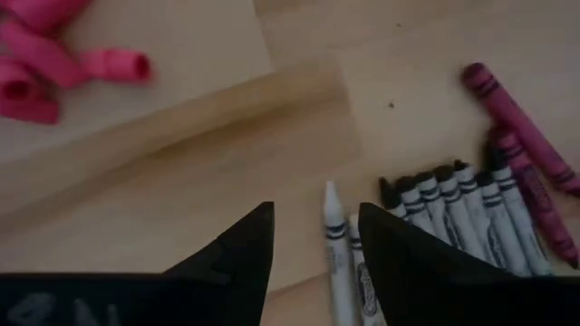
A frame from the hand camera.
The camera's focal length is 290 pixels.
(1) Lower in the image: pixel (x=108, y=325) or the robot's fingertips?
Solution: pixel (x=108, y=325)
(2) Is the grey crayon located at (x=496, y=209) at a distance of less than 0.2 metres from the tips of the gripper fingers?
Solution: yep
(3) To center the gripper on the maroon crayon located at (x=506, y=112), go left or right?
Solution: right
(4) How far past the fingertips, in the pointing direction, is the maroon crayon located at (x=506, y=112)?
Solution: 30 millimetres
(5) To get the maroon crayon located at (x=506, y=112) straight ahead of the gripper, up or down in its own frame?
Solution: up
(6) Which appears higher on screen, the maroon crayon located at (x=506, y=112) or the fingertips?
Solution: the maroon crayon located at (x=506, y=112)
